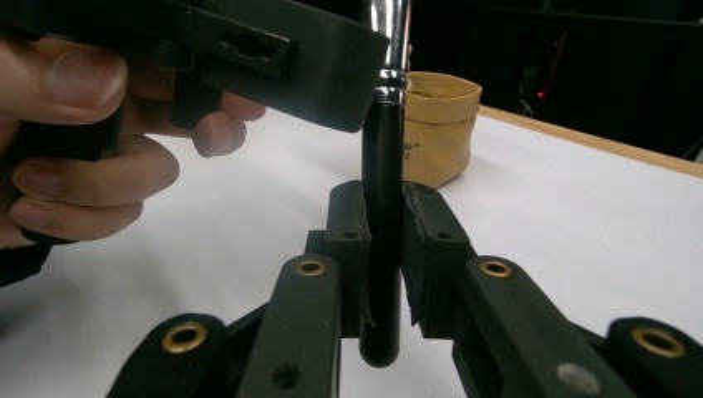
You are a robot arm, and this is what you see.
**Out of pixel (645, 231) and pixel (168, 163), which one is the farther away? Reply in plain English.**
Between pixel (645, 231) and pixel (168, 163), the more distant from the lens is pixel (645, 231).

**Which is further off, pixel (378, 88) or pixel (498, 148)? Reply in plain English.**
From the camera's viewpoint, the farther of pixel (378, 88) and pixel (498, 148) is pixel (498, 148).

**Depth to pixel (571, 68), please. (in centimeters) Reply in plain English.**
Along the camera's viewing axis, pixel (571, 68) is 160.2 cm out.

**distance from pixel (168, 163) to pixel (655, 251) (centimeters)? Reply in plain English.**
Measured in 3D, the distance from pixel (168, 163) to pixel (655, 251) is 29.4 cm.

**Check whether the distance from the camera to pixel (186, 183) exceeds 13 cm. Write 1 for yes and 0 for no.**
1

**What's the distance between pixel (645, 231) and pixel (378, 88) (centimeters)? Reply in plain English.**
In the real scene, pixel (645, 231) and pixel (378, 88) are separated by 26.6 cm, point to point.

**Tell me how far into the scene pixel (655, 251) sits, measured from the camera. (in centimeters) Reply in plain English.**
Pixel (655, 251) sits 23.4 cm from the camera.

